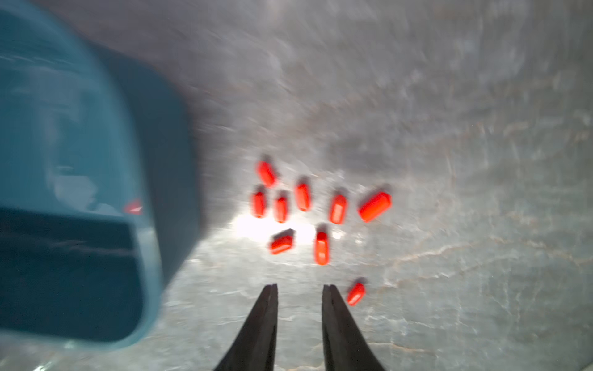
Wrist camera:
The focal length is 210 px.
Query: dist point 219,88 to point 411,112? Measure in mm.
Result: approximately 126 mm
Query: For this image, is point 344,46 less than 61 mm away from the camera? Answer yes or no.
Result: no
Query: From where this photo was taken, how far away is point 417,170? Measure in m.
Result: approximately 0.143 m
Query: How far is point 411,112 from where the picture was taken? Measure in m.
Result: approximately 0.133 m
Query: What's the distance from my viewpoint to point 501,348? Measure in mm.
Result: approximately 180 mm
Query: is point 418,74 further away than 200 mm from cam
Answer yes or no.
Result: no
